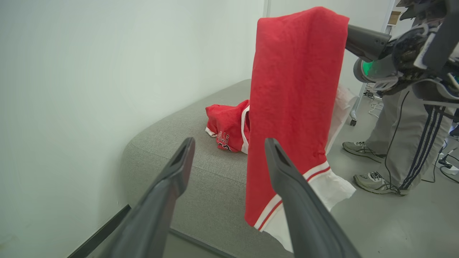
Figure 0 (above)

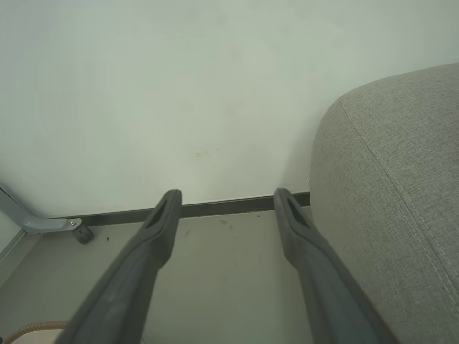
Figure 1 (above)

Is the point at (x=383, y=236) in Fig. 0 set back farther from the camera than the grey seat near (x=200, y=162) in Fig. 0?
yes

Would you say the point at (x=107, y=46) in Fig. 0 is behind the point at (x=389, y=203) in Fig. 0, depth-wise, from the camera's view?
no

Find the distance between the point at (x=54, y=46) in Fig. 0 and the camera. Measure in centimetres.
Roughly 32.9 cm.

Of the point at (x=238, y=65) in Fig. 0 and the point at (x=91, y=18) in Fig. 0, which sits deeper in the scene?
The point at (x=238, y=65) in Fig. 0 is further.

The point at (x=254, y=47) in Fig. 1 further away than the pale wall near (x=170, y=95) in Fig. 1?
no

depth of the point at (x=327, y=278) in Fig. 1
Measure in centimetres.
6.3 cm or so.

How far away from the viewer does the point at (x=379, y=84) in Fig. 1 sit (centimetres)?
The depth is 31.9 cm.

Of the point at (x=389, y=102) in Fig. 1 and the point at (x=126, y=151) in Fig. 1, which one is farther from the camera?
The point at (x=126, y=151) in Fig. 1 sits farther back.

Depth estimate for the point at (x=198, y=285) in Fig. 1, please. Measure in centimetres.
The depth is 51.9 cm.

